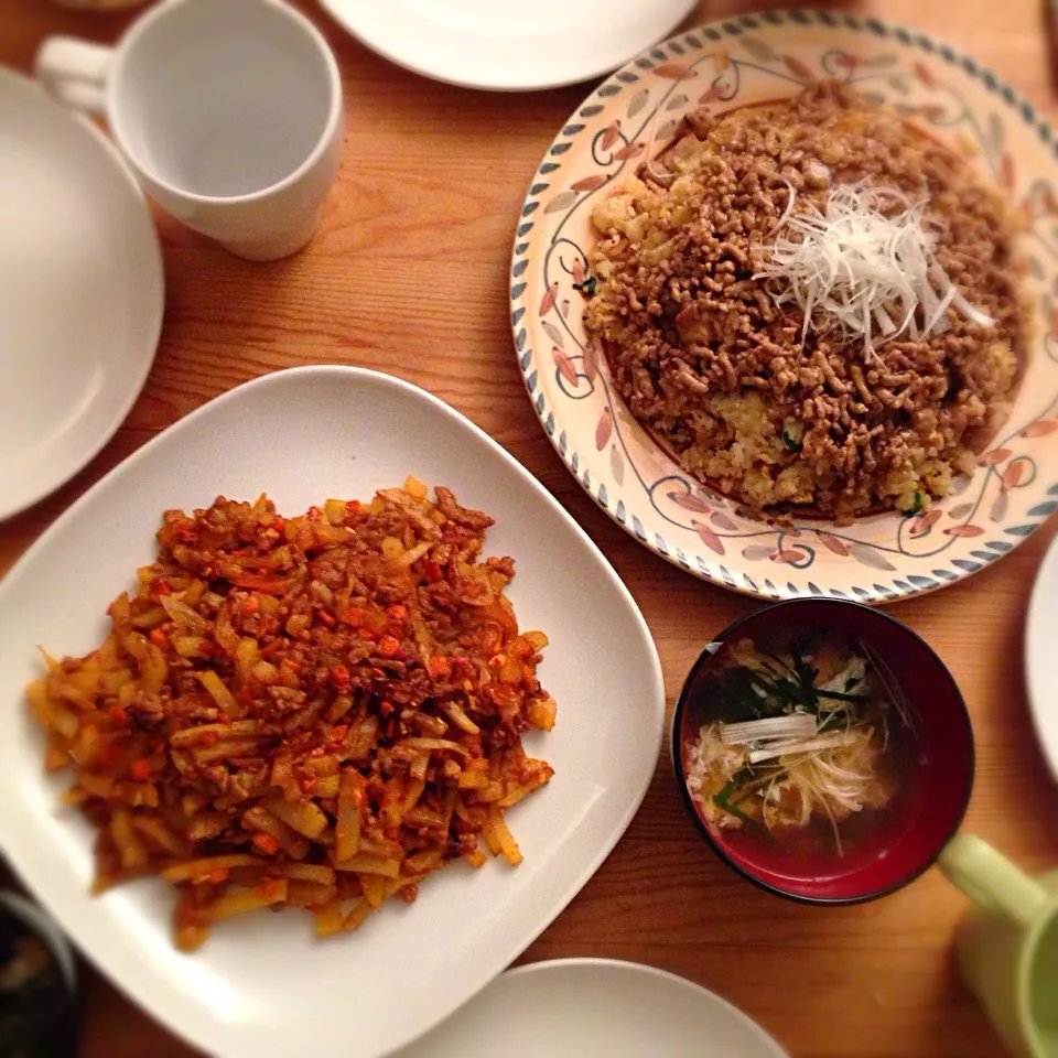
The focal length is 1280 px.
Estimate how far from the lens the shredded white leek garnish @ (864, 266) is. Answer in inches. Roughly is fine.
Around 19 in.
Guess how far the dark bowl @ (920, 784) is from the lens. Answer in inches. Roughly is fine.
19 in, roughly.
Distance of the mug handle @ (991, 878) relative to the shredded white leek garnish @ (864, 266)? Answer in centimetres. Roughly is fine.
23 cm or so.
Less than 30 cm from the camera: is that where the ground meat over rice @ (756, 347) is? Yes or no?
No.
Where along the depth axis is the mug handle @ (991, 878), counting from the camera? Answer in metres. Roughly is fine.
Its depth is about 0.45 m.
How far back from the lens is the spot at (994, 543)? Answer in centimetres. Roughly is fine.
About 50 cm from the camera.
